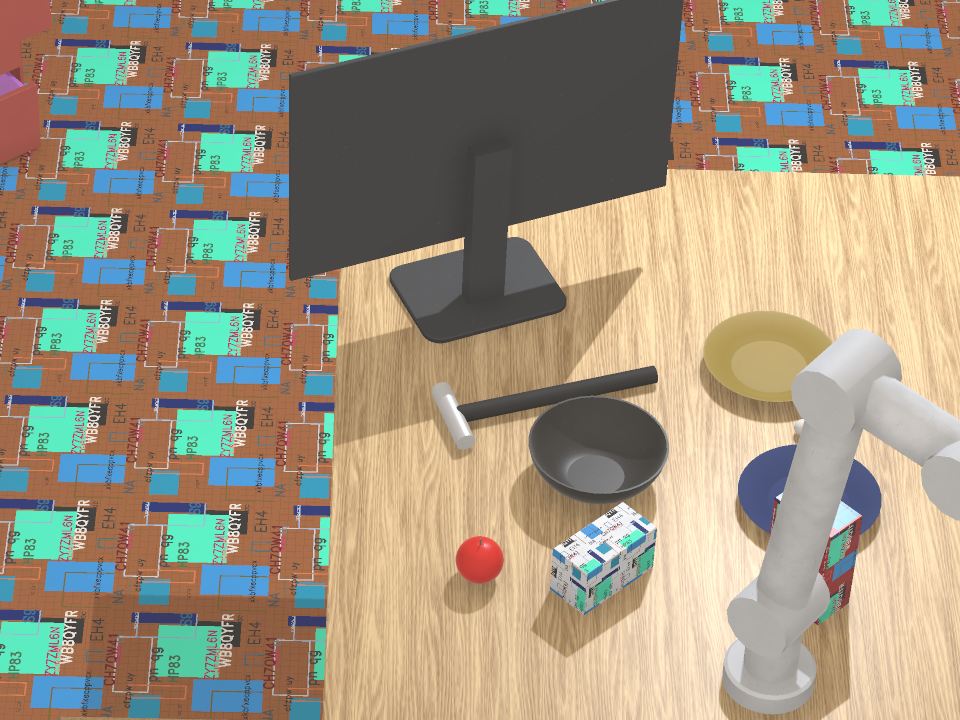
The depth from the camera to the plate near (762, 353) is 15.8 feet.
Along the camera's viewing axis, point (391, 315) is 15.9 feet out.
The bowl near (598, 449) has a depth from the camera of 15.3 feet.
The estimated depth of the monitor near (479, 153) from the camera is 15.4 feet.
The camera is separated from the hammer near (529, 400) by 15.4 feet.
